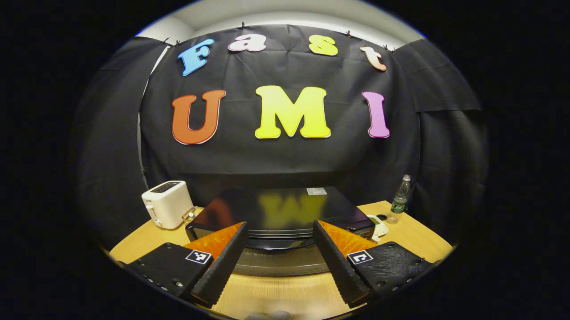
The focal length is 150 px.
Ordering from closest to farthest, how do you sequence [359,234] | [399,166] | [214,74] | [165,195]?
[359,234] → [165,195] → [214,74] → [399,166]

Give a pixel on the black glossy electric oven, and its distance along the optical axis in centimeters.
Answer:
(276,206), 25.2 centimeters

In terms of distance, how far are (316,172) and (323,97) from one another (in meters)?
0.38

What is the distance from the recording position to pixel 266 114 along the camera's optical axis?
0.54 metres

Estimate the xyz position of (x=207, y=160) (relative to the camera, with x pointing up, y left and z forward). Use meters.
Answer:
(0.015, 0.316, 0.532)

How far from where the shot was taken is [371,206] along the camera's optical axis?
0.49 meters

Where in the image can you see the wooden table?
(285, 293)

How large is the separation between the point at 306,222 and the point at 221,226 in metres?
0.13

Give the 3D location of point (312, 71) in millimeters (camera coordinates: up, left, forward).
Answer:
(505, -138, 539)

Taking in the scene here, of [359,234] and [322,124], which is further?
[322,124]

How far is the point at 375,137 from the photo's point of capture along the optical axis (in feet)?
1.88

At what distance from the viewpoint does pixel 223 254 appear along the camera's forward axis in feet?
0.23

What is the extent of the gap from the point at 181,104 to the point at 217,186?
1.612 ft

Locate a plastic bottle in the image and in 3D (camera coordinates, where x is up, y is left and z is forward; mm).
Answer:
(401, 200), at (-136, -381, 328)

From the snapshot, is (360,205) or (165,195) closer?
(165,195)

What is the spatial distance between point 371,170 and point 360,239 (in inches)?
24.82

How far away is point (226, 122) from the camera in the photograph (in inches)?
20.87

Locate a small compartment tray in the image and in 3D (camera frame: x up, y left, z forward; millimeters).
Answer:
[378, 226], at (-233, -311, 344)

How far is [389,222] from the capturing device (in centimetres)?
35.9

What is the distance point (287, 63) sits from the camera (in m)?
0.53

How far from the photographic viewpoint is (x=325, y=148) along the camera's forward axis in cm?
56.6

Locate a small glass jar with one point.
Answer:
(190, 215)

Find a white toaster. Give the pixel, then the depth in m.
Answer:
(167, 203), 0.315 m
